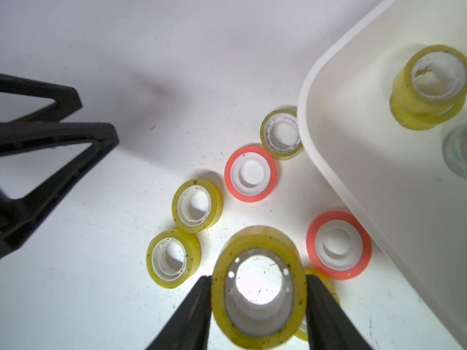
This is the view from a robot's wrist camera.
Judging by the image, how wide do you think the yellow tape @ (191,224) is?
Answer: Probably around 4.8 cm.
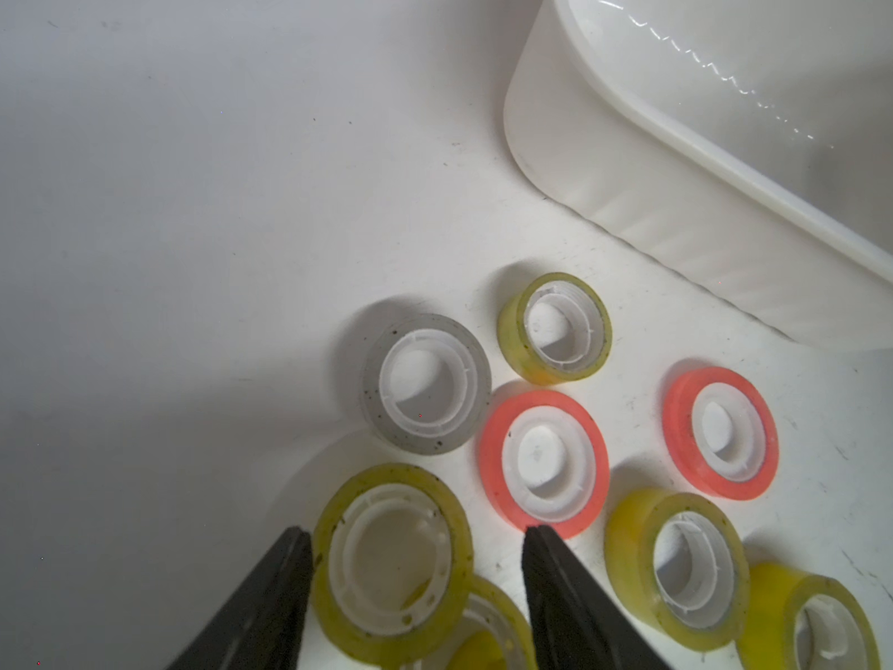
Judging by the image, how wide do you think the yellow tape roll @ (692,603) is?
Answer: Probably around 5.3 cm.
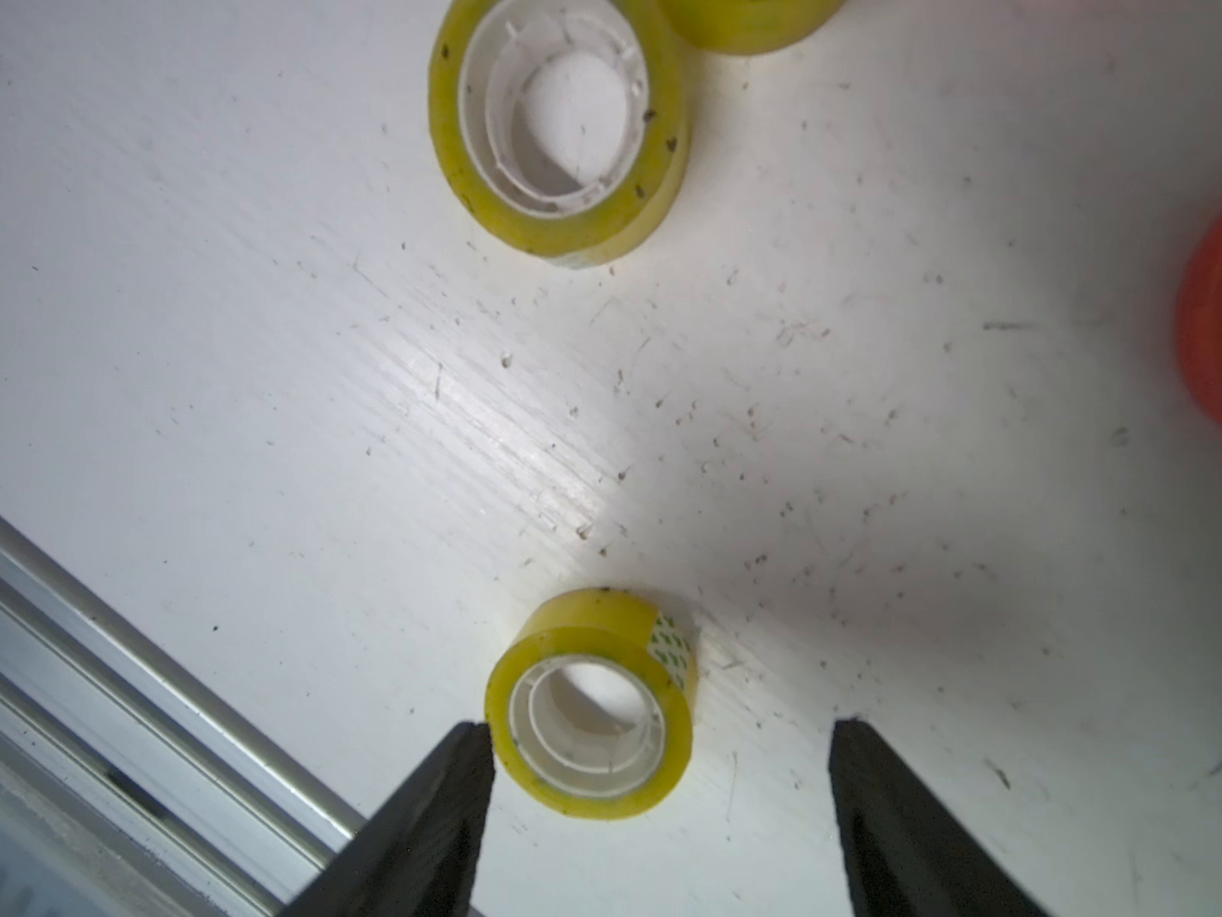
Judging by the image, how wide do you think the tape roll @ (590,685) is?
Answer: Probably around 4.7 cm.
